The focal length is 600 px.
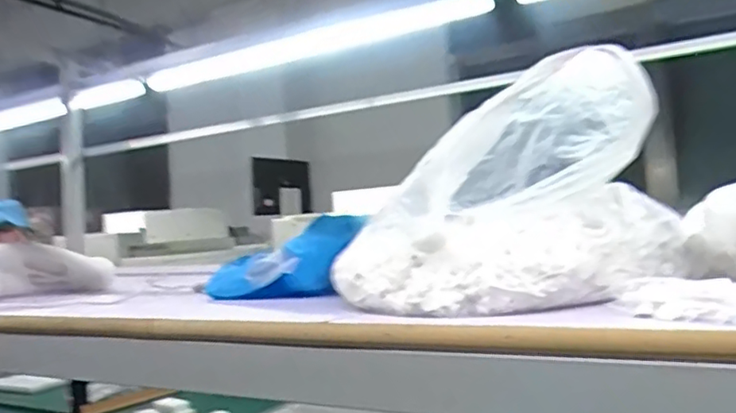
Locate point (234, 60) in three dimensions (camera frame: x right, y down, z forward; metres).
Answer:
(-0.407, -0.446, 1.843)

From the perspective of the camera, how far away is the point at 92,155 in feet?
5.202

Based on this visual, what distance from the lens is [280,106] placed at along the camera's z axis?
152.3cm

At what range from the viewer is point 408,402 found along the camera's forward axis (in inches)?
64.11

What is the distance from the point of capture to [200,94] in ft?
4.597

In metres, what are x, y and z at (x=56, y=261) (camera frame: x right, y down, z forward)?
(-0.437, 0.077, 0.845)

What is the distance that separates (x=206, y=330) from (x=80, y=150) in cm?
128.8

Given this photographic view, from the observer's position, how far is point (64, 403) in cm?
186.4

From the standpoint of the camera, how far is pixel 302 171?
2.804 m

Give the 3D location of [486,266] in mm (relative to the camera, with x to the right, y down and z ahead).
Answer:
(86, 44, 439)

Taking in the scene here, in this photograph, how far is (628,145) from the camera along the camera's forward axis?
1.508ft

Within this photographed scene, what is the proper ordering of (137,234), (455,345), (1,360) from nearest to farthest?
(455,345)
(1,360)
(137,234)

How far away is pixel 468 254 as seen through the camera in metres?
0.446

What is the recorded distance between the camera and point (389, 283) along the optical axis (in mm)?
469

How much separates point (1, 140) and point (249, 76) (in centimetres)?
58.4

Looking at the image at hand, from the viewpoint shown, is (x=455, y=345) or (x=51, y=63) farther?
(x=51, y=63)

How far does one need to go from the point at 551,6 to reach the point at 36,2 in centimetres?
189.2

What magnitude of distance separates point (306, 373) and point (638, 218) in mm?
1346

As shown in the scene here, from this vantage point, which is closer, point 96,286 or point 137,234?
point 96,286

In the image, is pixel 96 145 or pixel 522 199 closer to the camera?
pixel 522 199

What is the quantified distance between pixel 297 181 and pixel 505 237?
2379mm

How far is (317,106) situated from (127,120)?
46.2cm

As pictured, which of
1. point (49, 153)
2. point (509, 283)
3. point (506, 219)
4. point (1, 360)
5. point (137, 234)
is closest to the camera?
point (509, 283)
